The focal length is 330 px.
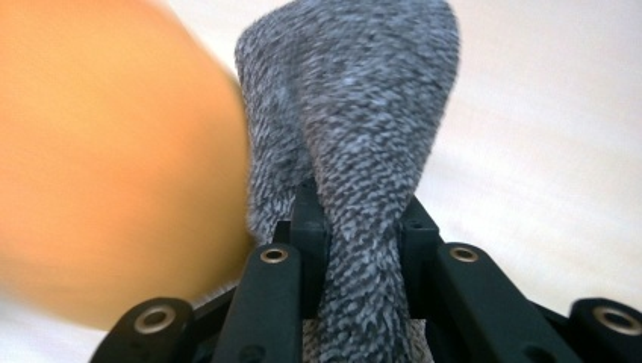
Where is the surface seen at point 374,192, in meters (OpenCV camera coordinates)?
(0.013, 0.003, 0.078)

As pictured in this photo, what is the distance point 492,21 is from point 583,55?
76 millimetres

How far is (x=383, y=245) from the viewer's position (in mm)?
75

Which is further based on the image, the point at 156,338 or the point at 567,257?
the point at 567,257

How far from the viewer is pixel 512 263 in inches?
7.24

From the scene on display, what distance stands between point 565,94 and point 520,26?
0.073m

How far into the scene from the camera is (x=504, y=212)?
197 millimetres

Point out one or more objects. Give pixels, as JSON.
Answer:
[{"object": "orange plush", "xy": [106, 165]}]

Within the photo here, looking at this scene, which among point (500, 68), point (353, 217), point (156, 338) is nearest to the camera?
point (156, 338)

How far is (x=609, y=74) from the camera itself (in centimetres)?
25.6

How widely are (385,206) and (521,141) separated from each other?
0.190m

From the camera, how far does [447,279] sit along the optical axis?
0.064m

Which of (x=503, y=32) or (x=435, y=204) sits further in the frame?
(x=503, y=32)

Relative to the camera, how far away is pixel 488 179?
0.677ft

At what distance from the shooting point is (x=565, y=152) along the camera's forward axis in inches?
8.67

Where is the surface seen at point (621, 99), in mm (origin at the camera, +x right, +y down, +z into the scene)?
(225, -62, 245)

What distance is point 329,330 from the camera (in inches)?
2.78

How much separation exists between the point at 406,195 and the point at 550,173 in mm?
183
